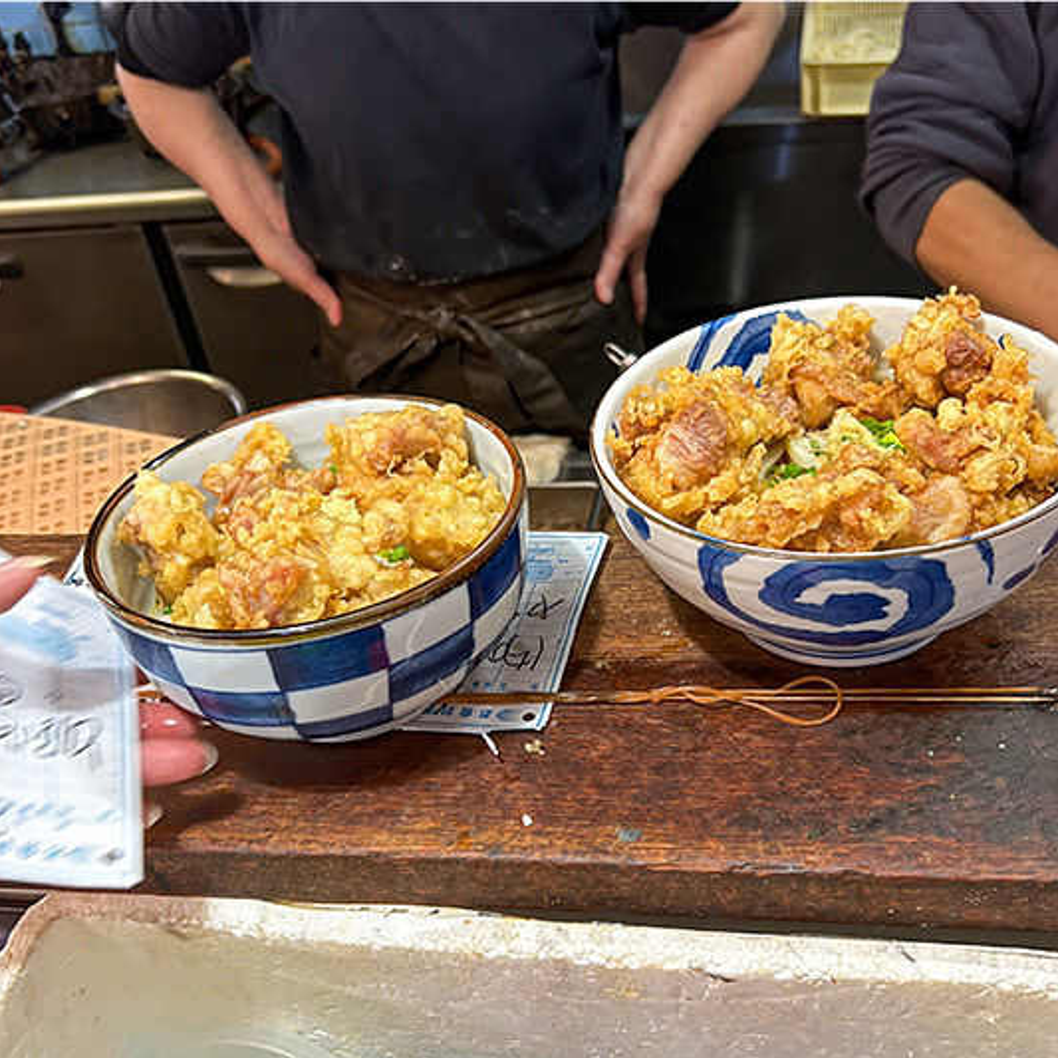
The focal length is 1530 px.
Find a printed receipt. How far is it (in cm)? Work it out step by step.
Position in the image: (529, 640)
Edge pixels: (471, 733), (592, 532)
Size in pixels = √((592 - 471)² + (733 - 532)²) = 235 px
Physical size ≈ 7.0 cm
Distance = focal length · physical size / size in pixels = 1530 · 7.0 / 235 = 45.6 cm
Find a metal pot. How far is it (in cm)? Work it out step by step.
Position in the image: (151, 401)
Edge pixels: (30, 409), (247, 401)
Size in pixels = √((247 - 30)² + (409 - 401)²) = 217 px
Physical size ≈ 13.1 cm
Distance = focal length · physical size / size in pixels = 1530 · 13.1 / 217 = 92.4 cm
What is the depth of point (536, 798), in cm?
41.1
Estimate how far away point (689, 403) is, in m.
0.424
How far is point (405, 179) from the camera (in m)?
0.775
